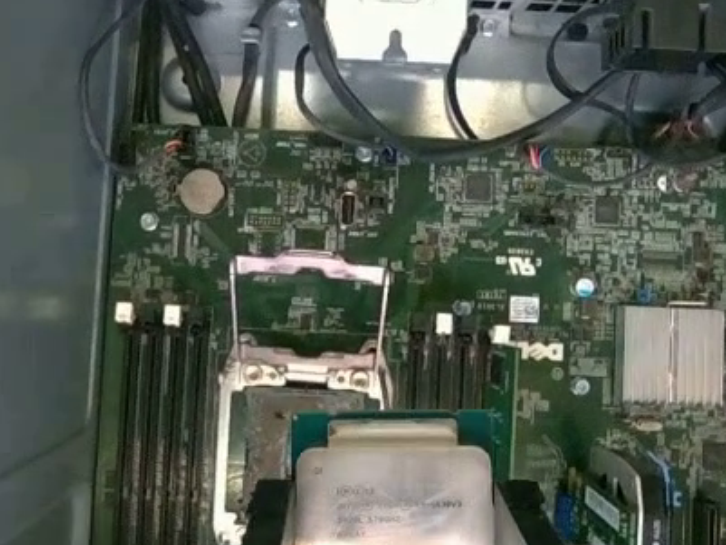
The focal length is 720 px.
Within the frame, could more equal-width items be lined up side by side to the left of the silver finned heatsink than to its right?
Answer: yes
Which way must the camera pan, right or left, for the silver finned heatsink to leave the frame without ever passing the middle?
Answer: left
